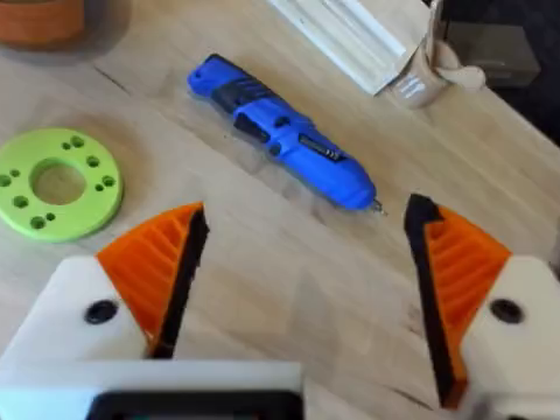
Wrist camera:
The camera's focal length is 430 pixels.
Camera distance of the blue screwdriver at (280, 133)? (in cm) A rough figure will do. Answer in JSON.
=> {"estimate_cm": 39}
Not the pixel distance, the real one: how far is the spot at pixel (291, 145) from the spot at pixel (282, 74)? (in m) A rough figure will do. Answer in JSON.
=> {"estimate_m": 0.13}
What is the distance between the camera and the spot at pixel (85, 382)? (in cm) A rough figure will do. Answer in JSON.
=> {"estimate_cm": 10}
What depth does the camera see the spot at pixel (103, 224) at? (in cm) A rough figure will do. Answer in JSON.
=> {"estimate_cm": 36}
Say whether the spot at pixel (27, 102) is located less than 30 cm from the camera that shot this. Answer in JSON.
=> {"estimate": false}
